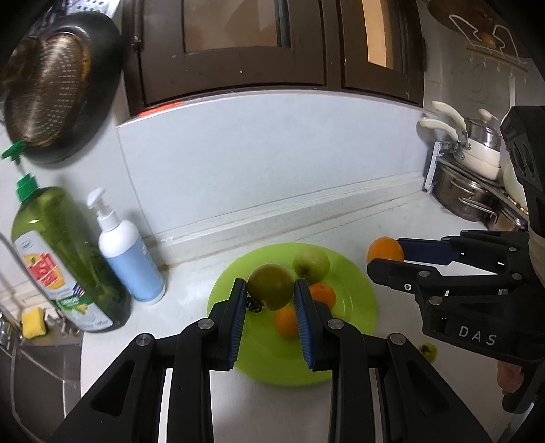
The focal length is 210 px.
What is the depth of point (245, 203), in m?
0.351
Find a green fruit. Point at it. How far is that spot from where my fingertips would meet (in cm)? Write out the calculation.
Where the fingertips would meet: pixel (269, 286), depth ~ 13.1 cm
Green fruit: pixel (270, 286), depth ~ 11.1 cm
Forward = object depth - fingertip depth = 11.1 - 13.1 = -2.0 cm
Right of the fingertips ~ 0.0 cm
Down from the fingertips ~ -0.5 cm
Straight-line distance = sqrt(forward**2 + right**2 + down**2) = sqrt((-2.0)**2 + 0.0**2 + (-0.5)**2) = 2.1 cm
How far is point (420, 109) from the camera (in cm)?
38.3
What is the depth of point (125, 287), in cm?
26.8
